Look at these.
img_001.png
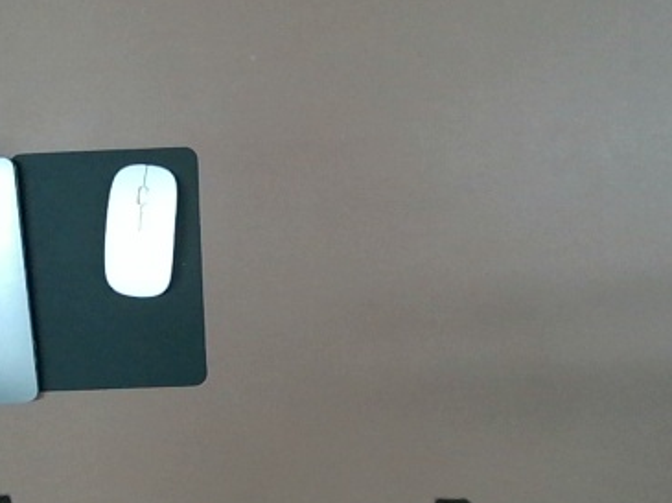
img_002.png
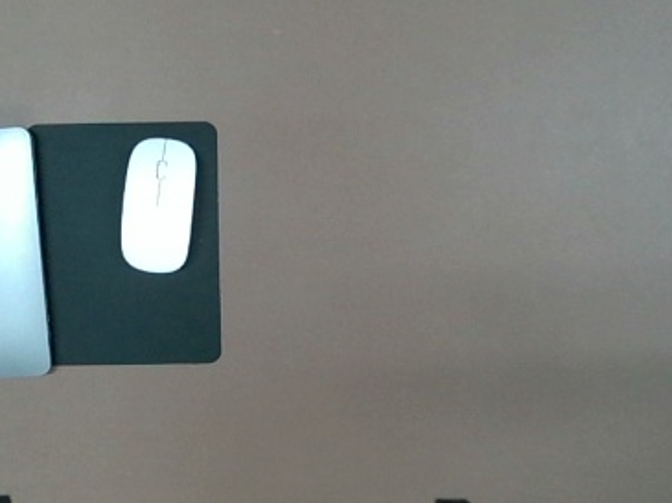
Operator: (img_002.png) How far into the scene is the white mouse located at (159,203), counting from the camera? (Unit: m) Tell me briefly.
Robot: About 0.603 meters from the camera.
